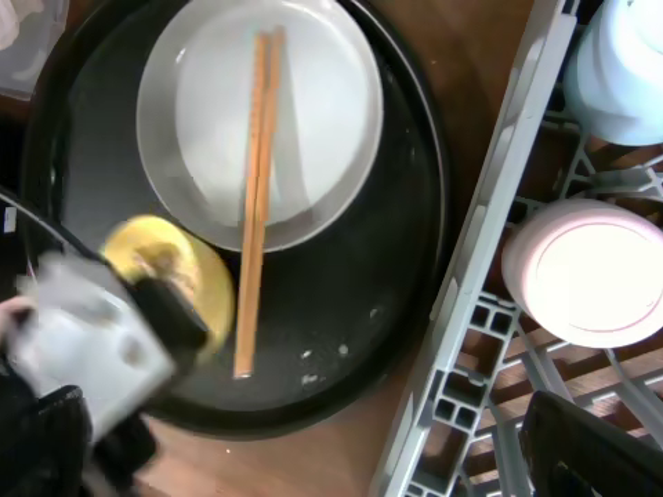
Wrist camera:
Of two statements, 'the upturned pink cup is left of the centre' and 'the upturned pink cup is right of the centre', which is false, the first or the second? the first
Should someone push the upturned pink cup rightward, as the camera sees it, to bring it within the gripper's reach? no
